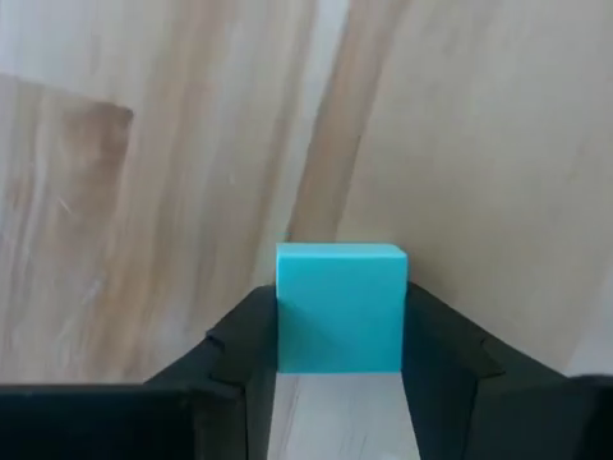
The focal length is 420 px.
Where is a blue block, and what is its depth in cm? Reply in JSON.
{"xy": [340, 279], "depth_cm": 8.9}
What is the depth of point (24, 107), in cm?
9.1
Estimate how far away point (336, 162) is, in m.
0.095
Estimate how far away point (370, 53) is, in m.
0.091
